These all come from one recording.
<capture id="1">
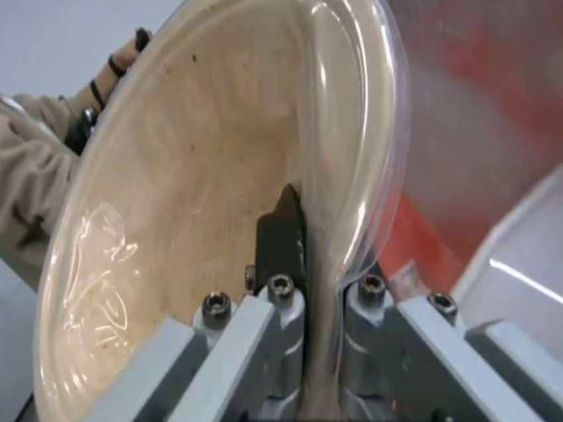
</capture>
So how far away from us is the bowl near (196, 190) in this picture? around 0.210 metres
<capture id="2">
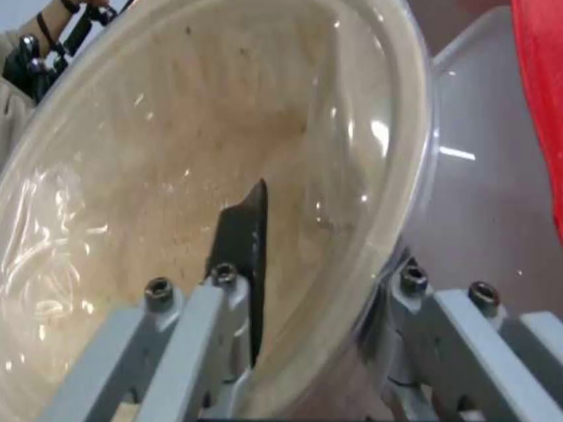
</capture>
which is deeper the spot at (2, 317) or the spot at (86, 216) the spot at (86, 216)
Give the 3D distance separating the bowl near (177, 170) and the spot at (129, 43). around 0.063 metres
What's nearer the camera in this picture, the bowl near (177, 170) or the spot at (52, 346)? the spot at (52, 346)
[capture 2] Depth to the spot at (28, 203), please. around 0.179 metres
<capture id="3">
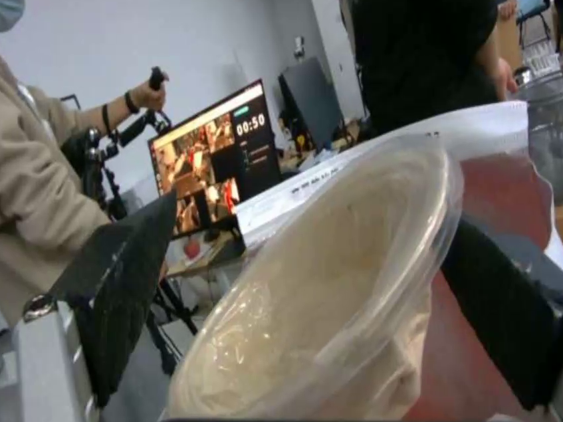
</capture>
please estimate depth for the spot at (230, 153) around 1.256 metres
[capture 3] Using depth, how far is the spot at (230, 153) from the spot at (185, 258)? around 0.509 metres
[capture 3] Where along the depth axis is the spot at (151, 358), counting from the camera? around 1.023 metres
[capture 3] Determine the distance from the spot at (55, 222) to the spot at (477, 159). around 0.823 metres
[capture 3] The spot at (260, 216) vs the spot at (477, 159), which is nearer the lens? the spot at (477, 159)
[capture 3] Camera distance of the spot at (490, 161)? around 0.252 metres
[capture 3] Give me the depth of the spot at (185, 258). around 1.533 metres
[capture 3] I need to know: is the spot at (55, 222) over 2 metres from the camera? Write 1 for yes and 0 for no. 0
